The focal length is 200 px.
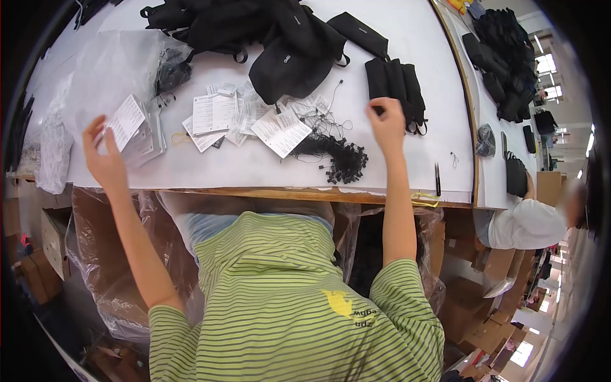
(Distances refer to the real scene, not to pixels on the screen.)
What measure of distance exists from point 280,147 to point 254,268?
24.0 centimetres

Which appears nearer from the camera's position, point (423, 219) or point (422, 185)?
point (422, 185)

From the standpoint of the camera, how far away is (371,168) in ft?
1.475

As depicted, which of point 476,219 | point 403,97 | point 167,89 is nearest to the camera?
point 167,89

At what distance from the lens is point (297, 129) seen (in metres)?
0.402

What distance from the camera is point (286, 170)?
411 millimetres

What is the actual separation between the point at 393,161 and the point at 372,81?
243mm

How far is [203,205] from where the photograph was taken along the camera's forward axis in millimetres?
458

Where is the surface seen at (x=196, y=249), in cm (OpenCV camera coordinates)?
(-24.8, 12.8, 39.2)

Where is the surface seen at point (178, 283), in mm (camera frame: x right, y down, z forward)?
(-531, 381, 644)

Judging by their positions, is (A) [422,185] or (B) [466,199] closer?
(A) [422,185]

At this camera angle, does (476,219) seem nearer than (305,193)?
No

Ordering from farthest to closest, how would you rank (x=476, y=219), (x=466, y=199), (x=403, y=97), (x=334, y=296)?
1. (x=476, y=219)
2. (x=466, y=199)
3. (x=403, y=97)
4. (x=334, y=296)

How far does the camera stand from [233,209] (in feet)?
1.570

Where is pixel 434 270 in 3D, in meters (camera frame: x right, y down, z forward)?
(0.678, 0.399, 0.794)

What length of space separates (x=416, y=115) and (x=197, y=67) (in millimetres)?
602

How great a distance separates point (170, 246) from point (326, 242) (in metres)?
0.587

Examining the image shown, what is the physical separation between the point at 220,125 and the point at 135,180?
0.815 ft

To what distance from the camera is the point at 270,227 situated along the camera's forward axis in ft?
1.313

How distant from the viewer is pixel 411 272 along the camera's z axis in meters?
0.277

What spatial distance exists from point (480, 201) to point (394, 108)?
1.866 ft

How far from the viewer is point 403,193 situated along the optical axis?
0.343 meters

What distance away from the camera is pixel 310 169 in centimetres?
42.3
